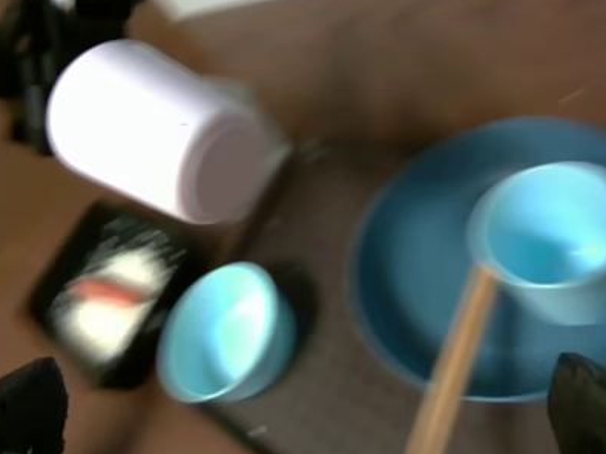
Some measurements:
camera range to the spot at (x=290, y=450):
0.377m.
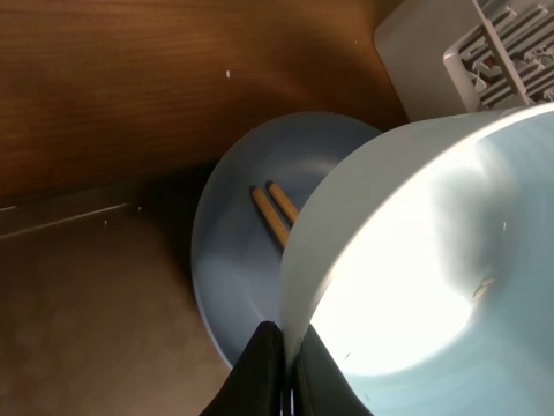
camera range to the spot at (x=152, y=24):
0.288m.
